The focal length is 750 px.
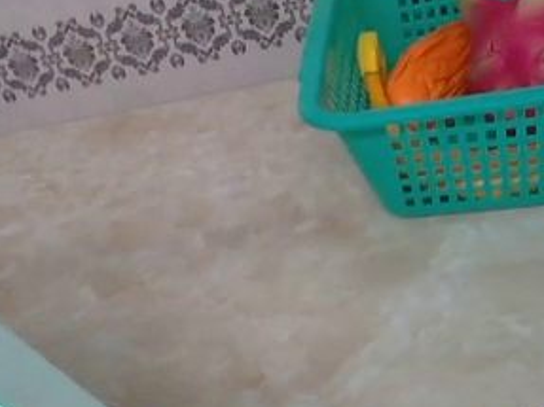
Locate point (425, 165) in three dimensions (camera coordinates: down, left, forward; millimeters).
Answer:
(-23, -91, 451)

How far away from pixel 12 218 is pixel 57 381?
0.377m

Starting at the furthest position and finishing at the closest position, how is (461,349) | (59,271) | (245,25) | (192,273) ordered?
(245,25)
(59,271)
(192,273)
(461,349)

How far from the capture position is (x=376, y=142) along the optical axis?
0.438m

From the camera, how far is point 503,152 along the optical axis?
0.435 metres

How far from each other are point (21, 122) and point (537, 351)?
0.544m

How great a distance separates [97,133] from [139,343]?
292mm

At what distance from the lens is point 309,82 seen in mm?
457

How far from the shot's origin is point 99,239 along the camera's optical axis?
56.8cm

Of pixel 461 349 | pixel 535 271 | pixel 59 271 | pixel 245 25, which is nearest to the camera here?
pixel 461 349

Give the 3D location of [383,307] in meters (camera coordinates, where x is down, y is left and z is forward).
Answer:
(0.060, -0.065, 0.444)

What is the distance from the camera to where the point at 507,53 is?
46.7 cm

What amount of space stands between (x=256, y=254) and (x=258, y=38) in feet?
0.792

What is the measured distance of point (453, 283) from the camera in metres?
0.446

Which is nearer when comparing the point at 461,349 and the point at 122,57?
the point at 461,349

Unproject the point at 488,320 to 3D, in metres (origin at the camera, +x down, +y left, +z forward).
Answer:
(0.064, -0.118, 0.419)

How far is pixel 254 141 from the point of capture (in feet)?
2.036

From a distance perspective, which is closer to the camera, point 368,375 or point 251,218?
point 368,375

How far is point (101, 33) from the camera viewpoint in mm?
672

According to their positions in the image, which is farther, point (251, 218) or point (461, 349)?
point (251, 218)

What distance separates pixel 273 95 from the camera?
67.3 centimetres

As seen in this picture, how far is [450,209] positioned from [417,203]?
0.021 meters

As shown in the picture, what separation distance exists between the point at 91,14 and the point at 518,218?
411 mm
